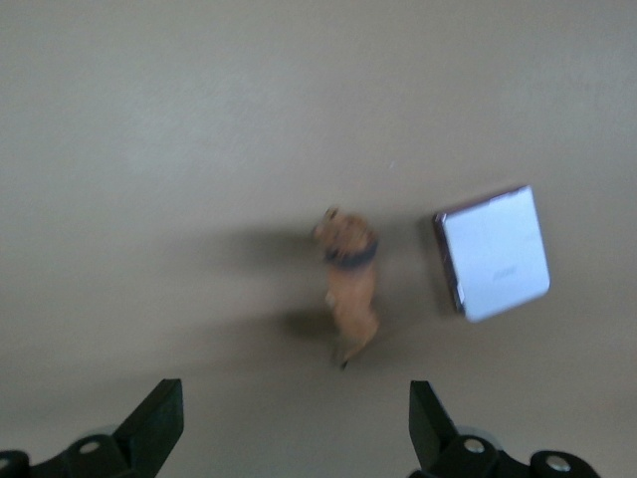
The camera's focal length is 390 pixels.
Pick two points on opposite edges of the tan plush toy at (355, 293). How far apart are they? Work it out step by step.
Real size ≈ 9.2 cm
Opposite edges: (341, 212), (365, 345)
Size in pixels = sqrt((365 - 341)^2 + (345 - 212)^2) = 135 px
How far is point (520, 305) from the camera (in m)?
0.319
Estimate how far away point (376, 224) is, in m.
0.292
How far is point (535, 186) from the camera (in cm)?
30.3
